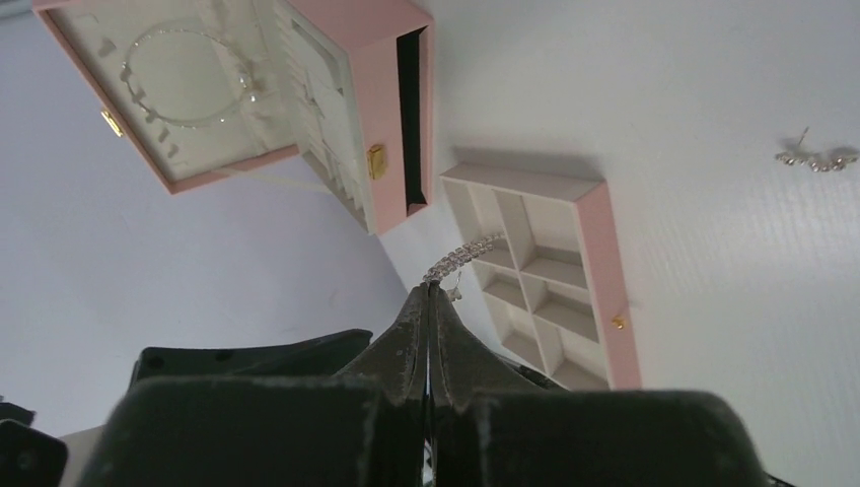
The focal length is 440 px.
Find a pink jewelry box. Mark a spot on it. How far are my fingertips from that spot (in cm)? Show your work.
Where the fingertips would meet: at (429, 293), depth ≈ 14.9 cm
Pink jewelry box: at (240, 83), depth ≈ 47.9 cm
Ahead = object depth - fingertip depth = 47.9 - 14.9 = 33.0 cm
Right of the fingertips ≈ -21.1 cm
Down from the fingertips ≈ -19.3 cm
Straight-line distance = √(ahead² + right² + down²) = √(33.0² + (-21.1)² + (-19.3)²) = 43.7 cm
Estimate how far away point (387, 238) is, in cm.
74.4
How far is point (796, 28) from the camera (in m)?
0.164
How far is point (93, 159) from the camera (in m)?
0.649
